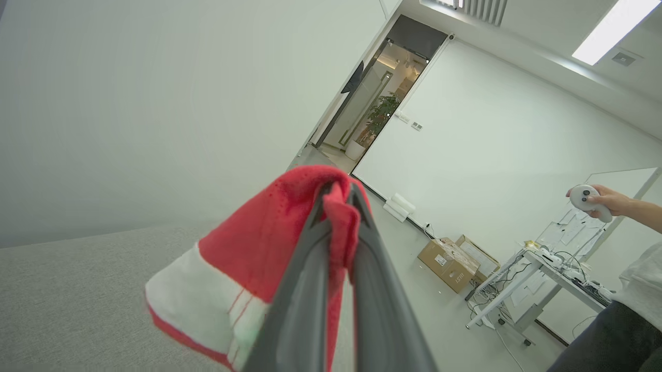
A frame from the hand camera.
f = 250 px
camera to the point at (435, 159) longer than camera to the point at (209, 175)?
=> Yes
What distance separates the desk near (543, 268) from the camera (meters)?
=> 1.6 m
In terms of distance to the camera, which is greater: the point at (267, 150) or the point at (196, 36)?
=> The point at (267, 150)
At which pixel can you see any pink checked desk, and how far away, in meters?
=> Not in view
